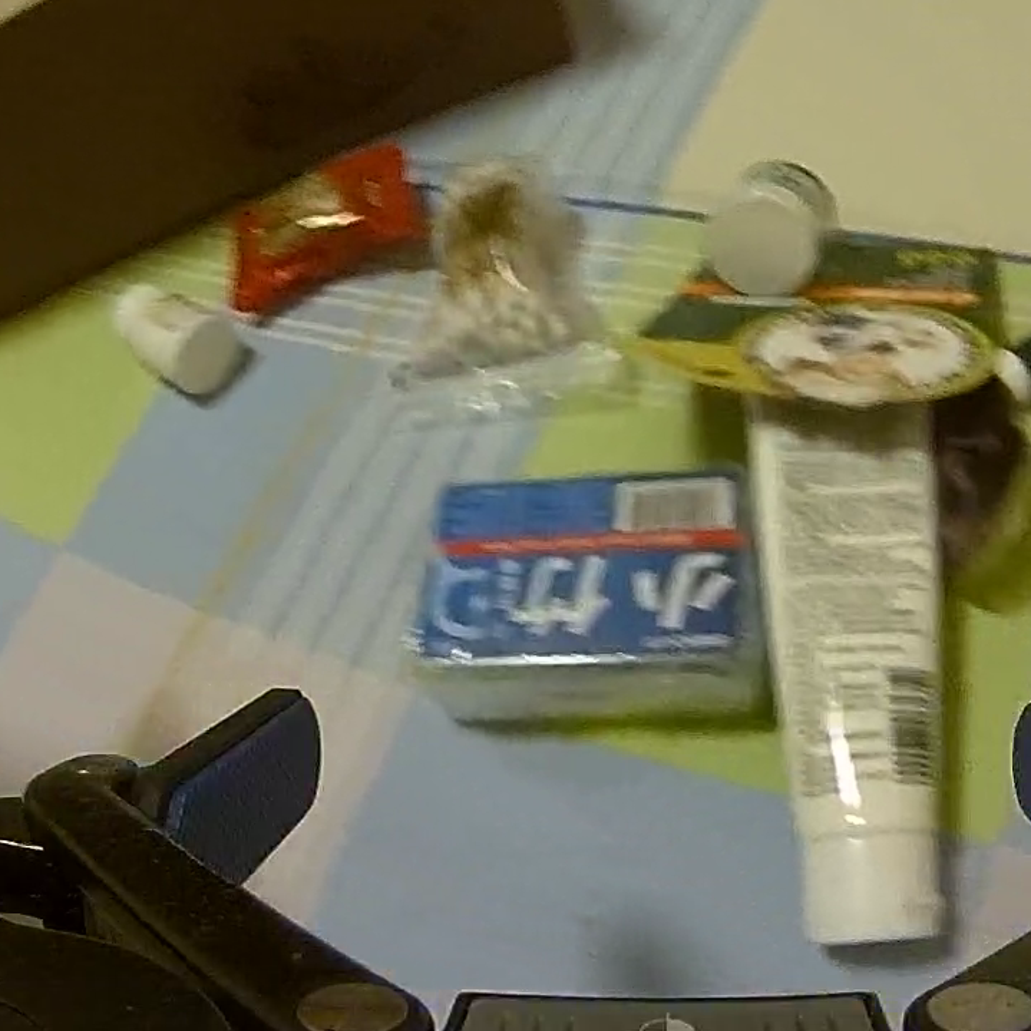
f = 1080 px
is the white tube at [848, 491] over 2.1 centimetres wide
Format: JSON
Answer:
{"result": true}
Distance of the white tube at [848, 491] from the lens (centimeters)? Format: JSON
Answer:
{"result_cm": 24.4}
